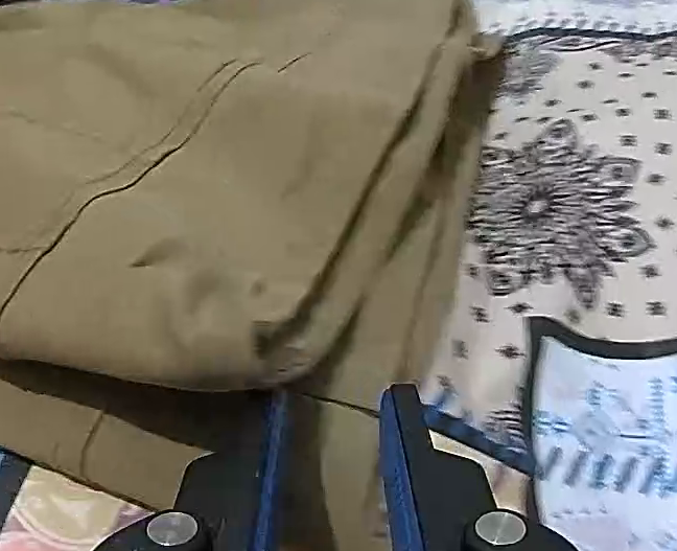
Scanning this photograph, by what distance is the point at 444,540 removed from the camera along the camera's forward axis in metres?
0.077

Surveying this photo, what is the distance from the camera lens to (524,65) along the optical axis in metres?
0.333

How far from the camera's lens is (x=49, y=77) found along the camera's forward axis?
8.44 inches

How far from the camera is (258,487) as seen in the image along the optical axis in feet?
0.285

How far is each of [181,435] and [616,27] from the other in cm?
33.3

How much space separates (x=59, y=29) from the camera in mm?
246

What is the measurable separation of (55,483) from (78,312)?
0.038 m

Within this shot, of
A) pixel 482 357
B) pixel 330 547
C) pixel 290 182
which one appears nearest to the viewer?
pixel 330 547

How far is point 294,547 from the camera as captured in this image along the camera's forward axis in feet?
0.419

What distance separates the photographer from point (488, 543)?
7.3 cm

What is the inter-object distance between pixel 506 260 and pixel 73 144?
0.161 m

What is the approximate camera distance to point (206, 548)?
0.074 metres

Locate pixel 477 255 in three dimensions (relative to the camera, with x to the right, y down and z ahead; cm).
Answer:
(5.2, -0.7, 23.6)

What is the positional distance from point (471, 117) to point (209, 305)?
0.634ft

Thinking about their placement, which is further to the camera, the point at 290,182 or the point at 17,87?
the point at 17,87

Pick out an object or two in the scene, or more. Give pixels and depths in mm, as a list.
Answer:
- pants [135, 175]: 174 mm

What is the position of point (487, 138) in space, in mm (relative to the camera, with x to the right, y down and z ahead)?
(73, -67, 308)

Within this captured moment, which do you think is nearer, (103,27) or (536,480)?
(536,480)
